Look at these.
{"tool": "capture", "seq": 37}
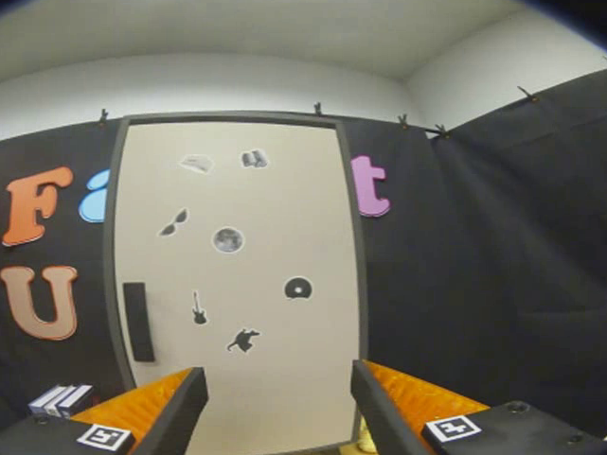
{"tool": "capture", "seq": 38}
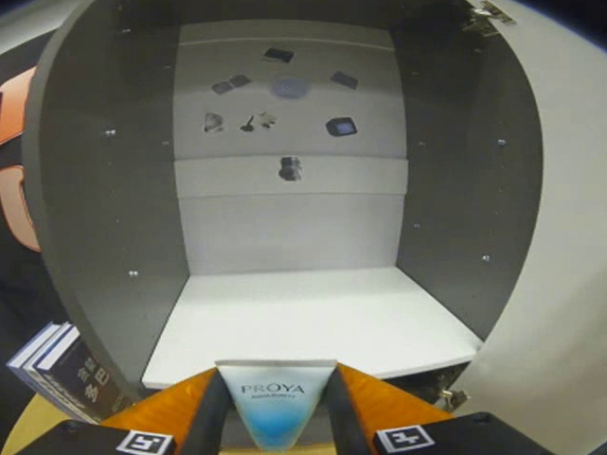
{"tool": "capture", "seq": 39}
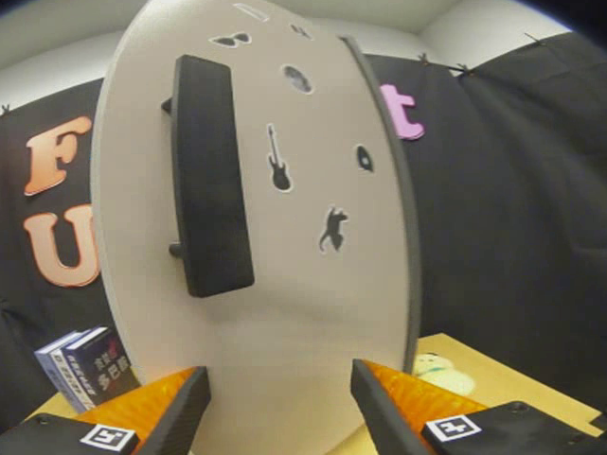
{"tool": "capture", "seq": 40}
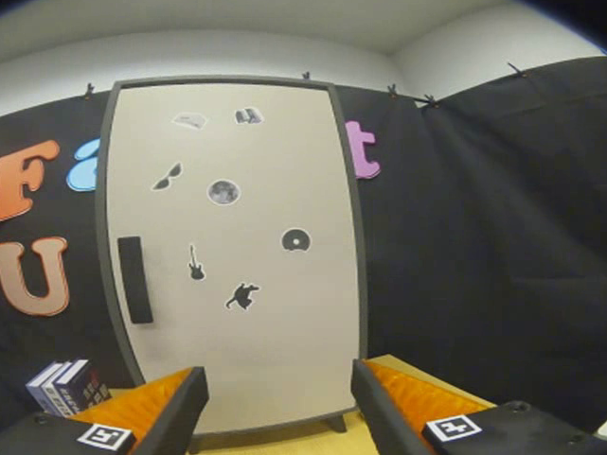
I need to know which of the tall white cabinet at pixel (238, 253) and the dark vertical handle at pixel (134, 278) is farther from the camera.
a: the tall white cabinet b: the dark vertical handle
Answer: a
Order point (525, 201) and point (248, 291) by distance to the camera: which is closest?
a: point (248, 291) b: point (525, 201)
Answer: a
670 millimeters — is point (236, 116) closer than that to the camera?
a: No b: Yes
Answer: b
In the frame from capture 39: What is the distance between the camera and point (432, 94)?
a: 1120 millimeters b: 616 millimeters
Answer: a
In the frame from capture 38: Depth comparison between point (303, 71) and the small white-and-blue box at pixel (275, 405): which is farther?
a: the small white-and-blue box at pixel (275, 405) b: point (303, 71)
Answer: b
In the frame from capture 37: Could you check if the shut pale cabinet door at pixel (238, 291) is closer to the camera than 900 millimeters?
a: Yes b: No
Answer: a
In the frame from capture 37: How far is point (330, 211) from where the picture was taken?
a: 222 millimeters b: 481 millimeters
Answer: b
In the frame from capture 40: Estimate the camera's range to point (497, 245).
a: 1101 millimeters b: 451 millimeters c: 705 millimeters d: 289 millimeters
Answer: a
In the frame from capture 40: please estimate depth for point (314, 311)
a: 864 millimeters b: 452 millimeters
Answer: b
